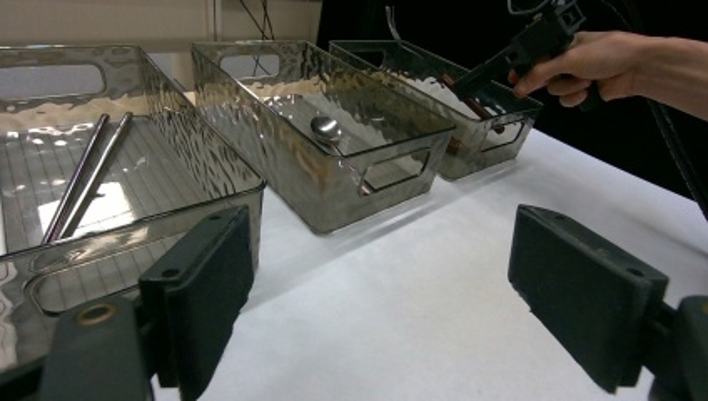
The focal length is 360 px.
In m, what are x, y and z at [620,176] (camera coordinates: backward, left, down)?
(-0.506, -0.379, -0.033)

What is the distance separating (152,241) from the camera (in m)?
0.18

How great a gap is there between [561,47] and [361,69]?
0.736 ft

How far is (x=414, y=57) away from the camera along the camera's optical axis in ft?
1.90

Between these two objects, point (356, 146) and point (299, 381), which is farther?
point (356, 146)

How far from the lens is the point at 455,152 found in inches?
15.31

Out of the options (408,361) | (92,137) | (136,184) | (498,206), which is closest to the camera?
(408,361)

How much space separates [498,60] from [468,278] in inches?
9.23

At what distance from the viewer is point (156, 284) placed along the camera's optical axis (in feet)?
0.21

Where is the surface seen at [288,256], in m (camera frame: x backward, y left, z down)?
(-0.274, 0.048, 0.043)

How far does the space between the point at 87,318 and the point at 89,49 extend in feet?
1.21

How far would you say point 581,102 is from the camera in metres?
0.39

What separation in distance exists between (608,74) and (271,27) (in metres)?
1.27

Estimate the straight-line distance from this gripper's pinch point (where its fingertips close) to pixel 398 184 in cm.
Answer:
22.1

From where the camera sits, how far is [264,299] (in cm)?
23.9

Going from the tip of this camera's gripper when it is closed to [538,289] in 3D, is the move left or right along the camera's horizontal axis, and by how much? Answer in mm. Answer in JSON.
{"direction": "right", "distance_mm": 36}

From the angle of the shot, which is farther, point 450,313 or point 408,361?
point 450,313

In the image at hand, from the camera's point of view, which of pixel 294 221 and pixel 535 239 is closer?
pixel 535 239

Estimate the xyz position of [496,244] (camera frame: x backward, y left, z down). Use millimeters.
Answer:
(-332, -133, 41)

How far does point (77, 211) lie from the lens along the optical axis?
0.864 feet

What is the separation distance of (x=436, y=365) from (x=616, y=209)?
0.35 m

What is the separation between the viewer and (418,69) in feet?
1.90

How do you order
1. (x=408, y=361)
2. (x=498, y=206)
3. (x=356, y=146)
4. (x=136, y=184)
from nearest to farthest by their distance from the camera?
(x=408, y=361) < (x=136, y=184) < (x=498, y=206) < (x=356, y=146)

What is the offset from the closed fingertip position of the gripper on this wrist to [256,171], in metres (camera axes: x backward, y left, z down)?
(-0.111, 0.070, -0.024)

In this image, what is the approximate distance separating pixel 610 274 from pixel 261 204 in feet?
0.60

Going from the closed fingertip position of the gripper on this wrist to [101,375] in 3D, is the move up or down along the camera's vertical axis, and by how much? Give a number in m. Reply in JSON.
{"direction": "down", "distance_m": 0.017}

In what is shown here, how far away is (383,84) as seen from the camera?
39.7cm
